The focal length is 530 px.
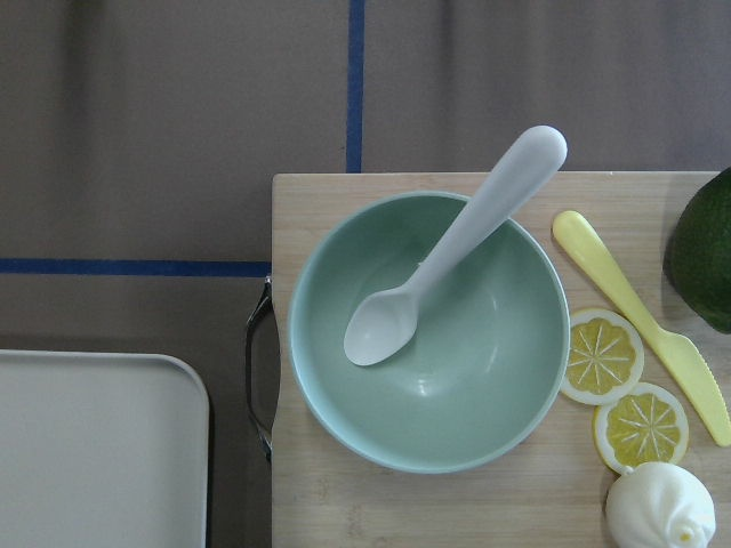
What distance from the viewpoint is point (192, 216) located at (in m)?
0.344

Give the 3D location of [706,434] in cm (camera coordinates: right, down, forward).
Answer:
(21.0, 10.1, 32.6)

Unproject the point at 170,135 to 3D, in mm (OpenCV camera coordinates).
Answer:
(-128, -90, 345)

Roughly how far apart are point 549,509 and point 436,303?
14.9 centimetres

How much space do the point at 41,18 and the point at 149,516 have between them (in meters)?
0.334

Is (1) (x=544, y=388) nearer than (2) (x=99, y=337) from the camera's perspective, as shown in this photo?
Yes

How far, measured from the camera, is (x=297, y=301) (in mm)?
263

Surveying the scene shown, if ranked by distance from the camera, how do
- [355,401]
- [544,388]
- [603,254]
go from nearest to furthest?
[544,388], [355,401], [603,254]

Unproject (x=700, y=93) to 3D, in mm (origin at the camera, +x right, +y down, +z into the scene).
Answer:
(217, -117, 343)

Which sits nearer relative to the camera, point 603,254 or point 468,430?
point 468,430

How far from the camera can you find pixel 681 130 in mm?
342

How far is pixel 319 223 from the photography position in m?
0.329

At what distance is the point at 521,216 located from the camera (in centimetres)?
33.1

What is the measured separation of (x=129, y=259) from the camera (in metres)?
0.344

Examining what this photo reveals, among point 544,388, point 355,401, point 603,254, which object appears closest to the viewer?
point 544,388

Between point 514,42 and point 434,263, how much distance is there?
176 millimetres

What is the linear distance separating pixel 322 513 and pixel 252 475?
0.052 metres

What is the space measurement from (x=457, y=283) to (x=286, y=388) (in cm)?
12.4

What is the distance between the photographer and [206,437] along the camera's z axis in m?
0.339

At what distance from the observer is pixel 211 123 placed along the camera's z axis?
34.5 centimetres

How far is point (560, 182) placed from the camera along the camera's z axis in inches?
13.03

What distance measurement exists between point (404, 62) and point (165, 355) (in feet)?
0.805

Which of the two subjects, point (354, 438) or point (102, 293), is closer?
point (354, 438)
